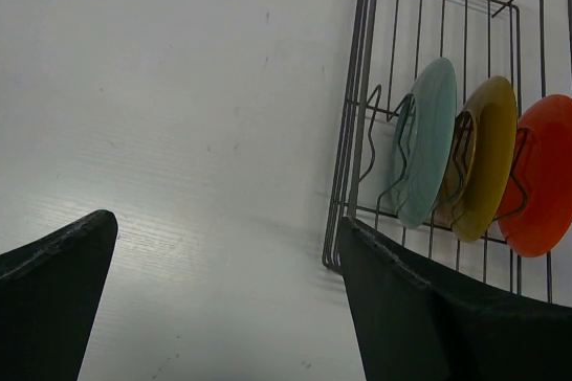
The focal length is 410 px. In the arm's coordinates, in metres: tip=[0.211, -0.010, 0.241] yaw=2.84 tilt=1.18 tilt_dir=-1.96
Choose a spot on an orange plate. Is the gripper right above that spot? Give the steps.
Orange plate: at (545, 171)
Spot straight below the gripper: (179, 268)
Error right in the picture ≈ 0.293 m
Error up in the picture ≈ 0.080 m
Picture right, in the arm's axes = (cos(yaw), sin(yaw)) = (cos(2.84), sin(2.84)) = (-0.955, 0.297)
Picture up, in the arm's axes = (-sin(yaw), cos(yaw)) = (-0.297, -0.955)
Move = error right * picture right + error up * picture up = 0.293 * (-0.955, 0.297) + 0.080 * (-0.297, -0.955) = (-0.304, 0.011) m
Target = tip + move = (0.211, -0.010) + (-0.304, 0.011) = (-0.093, 0.001) m
Distance to move = sqrt((-0.304)^2 + 0.011^2) = 0.304 m
Lined up (within 0.02 m)? 0.304 >= 0.02, so no
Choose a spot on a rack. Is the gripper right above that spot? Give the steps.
Rack: at (363, 105)
Spot straight below the gripper: (179, 268)
Error right in the picture ≈ 0.185 m
Error up in the picture ≈ 0.176 m
Picture right, in the arm's axes = (cos(yaw), sin(yaw)) = (cos(2.84), sin(2.84)) = (-0.955, 0.297)
Picture up, in the arm's axes = (-sin(yaw), cos(yaw)) = (-0.297, -0.955)
Move = error right * picture right + error up * picture up = 0.185 * (-0.955, 0.297) + 0.176 * (-0.297, -0.955) = (-0.229, -0.113) m
Target = tip + move = (0.211, -0.010) + (-0.229, -0.113) = (-0.018, -0.123) m
Distance to move = sqrt((-0.229)^2 + (-0.113)^2) = 0.255 m
Lined up (within 0.02 m)? 0.255 >= 0.02, so no
